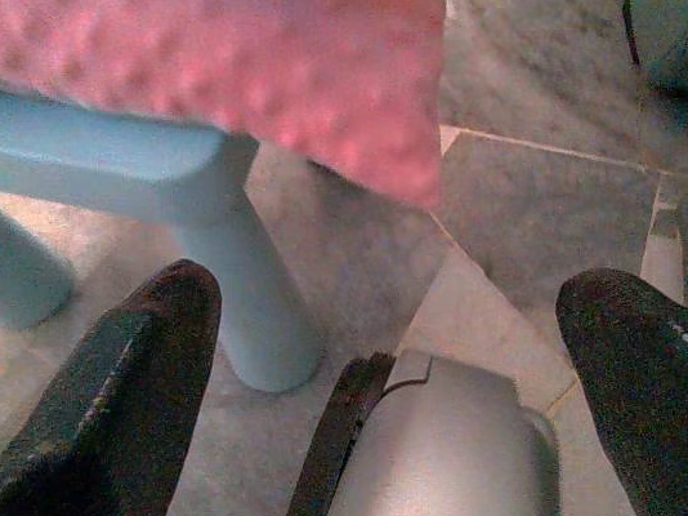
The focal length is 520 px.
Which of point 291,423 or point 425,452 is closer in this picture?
point 425,452

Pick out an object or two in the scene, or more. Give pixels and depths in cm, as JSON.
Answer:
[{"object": "pink underside", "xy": [231, 44], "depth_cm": 18.5}]

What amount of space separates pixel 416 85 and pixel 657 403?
0.152 metres

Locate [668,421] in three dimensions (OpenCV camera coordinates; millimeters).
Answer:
(43, 22, 70)

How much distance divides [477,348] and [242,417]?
0.234 m

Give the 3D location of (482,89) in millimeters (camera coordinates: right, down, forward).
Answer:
(181, -220, 683)

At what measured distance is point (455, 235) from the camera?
22.88 inches

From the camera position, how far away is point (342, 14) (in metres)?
0.187

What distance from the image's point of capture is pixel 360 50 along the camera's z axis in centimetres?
19.0

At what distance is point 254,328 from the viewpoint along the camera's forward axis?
0.401 m

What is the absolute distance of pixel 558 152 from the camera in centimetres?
63.1

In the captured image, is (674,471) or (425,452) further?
(425,452)

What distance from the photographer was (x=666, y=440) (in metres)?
0.071

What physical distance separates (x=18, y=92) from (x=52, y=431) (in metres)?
0.225

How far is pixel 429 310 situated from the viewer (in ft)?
1.762

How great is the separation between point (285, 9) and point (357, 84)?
36 millimetres

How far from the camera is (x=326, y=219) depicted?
0.592m

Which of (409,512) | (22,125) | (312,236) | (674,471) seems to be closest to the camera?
(674,471)
